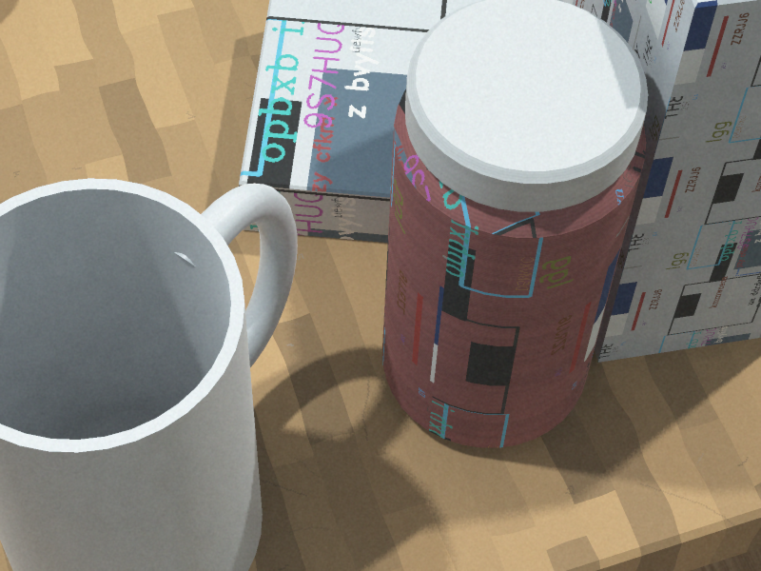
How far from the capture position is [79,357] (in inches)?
17.69

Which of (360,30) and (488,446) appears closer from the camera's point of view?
(488,446)

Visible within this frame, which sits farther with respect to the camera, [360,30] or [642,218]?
[360,30]

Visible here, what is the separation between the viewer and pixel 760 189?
43.3 centimetres

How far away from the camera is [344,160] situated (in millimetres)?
504

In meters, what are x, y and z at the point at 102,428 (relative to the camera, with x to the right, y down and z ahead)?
(-0.080, 0.041, 0.477)

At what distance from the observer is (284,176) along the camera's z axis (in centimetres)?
50.0

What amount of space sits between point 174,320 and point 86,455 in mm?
84

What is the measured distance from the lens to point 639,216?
0.433 m

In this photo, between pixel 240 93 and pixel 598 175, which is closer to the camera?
pixel 598 175

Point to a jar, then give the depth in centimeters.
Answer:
(507, 215), 38.3 centimeters

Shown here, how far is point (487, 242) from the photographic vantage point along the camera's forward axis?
1.273 feet

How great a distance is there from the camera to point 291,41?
52.8 cm

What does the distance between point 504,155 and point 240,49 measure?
0.209m

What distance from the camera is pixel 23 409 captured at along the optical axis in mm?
447

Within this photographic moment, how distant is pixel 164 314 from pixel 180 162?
0.369 ft

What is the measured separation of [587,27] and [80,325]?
0.503 feet

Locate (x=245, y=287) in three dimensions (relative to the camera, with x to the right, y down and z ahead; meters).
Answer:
(-0.041, 0.001, 0.509)
